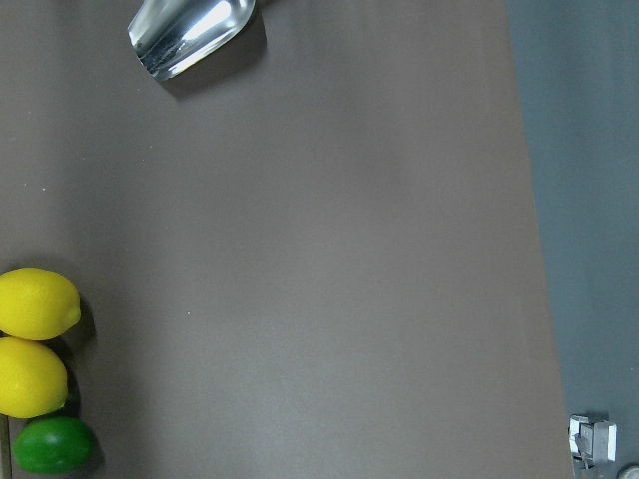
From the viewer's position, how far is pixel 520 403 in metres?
0.500

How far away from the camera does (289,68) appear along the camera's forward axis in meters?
0.502

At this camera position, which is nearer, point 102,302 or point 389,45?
point 102,302

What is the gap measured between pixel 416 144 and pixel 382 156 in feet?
0.132

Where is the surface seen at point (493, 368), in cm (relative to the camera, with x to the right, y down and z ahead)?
(18.7, 14.2, 50.0)

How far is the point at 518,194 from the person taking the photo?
0.511m

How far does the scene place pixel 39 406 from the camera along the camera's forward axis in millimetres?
422

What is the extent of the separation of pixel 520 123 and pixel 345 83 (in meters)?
0.200

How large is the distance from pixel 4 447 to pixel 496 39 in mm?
673

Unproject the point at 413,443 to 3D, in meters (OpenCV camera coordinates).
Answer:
(0.099, 0.219, 0.491)

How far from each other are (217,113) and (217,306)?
0.677 ft

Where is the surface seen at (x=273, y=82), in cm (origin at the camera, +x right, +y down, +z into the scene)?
(-5.2, -16.9, 50.0)

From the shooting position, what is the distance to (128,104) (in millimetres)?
489

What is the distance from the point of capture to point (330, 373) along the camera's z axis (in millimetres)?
489

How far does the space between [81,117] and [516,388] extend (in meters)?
0.549

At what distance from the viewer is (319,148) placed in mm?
500

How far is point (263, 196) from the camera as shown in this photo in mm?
494

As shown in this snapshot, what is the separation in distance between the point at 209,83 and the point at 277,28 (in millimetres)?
96

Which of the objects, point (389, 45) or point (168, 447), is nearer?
point (168, 447)

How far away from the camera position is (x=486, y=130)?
512 mm
